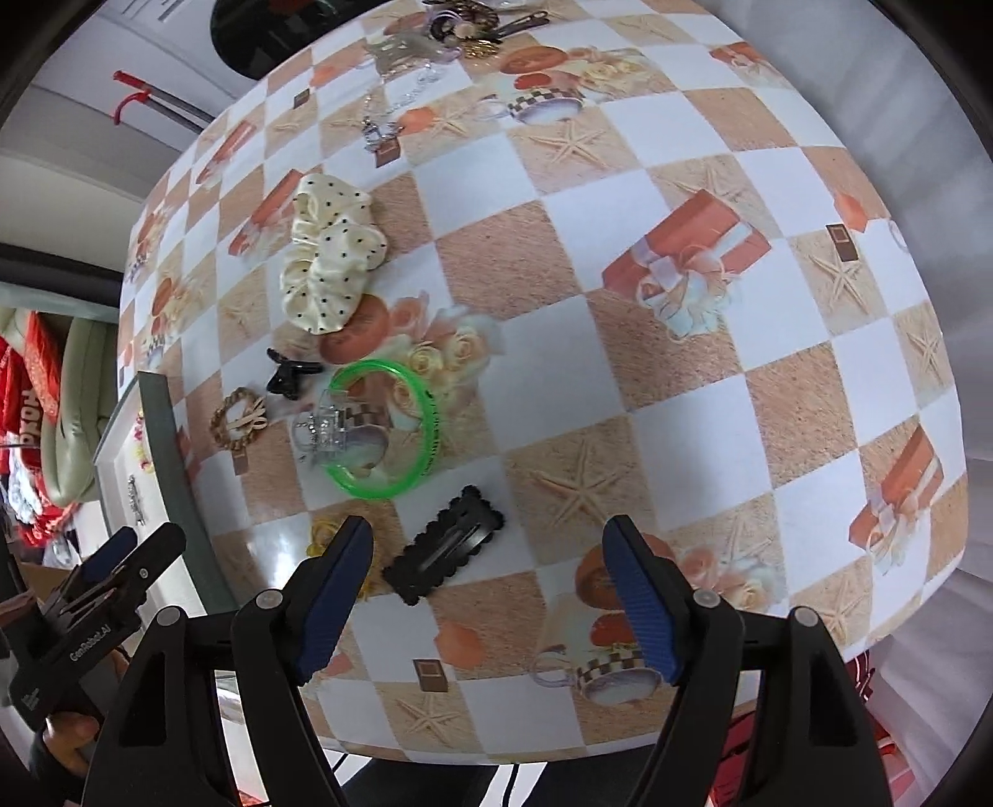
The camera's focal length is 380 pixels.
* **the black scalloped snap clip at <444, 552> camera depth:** 19.6 centimetres
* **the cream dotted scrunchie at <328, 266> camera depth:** 18.1 centimetres
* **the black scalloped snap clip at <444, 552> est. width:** 2.9 centimetres
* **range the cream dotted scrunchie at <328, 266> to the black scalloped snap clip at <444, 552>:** 16.6 centimetres
